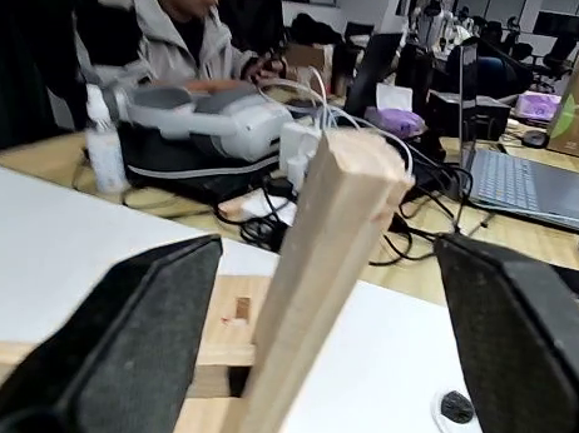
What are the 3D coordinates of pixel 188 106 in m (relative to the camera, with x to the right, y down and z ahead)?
(-0.194, -0.213, 0.767)

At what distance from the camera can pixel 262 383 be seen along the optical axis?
0.133 meters

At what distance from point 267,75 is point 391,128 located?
44.3cm

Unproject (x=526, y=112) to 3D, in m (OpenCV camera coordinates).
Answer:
(0.845, -0.373, 1.284)

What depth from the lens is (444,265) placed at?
9.2 cm

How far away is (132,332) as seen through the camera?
65mm

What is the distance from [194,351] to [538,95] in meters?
1.597

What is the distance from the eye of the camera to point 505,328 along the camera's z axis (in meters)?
0.062

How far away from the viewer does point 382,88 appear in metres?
0.974

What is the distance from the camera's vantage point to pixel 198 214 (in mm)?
551

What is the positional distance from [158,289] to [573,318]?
7.1cm

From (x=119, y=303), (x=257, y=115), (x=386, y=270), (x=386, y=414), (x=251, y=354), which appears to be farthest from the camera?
(x=257, y=115)

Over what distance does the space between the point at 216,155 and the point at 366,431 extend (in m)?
0.497

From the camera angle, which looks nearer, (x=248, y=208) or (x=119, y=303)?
(x=119, y=303)

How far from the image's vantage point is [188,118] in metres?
0.625

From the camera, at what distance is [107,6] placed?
3.142 feet

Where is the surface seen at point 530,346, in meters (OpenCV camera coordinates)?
(0.037, 0.020, 0.056)

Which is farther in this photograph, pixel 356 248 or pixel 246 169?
pixel 246 169

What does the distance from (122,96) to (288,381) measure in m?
0.678

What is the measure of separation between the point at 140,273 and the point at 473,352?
67mm

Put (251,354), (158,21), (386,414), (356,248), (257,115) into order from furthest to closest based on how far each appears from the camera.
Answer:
1. (158,21)
2. (257,115)
3. (386,414)
4. (251,354)
5. (356,248)

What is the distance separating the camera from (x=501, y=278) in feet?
0.212
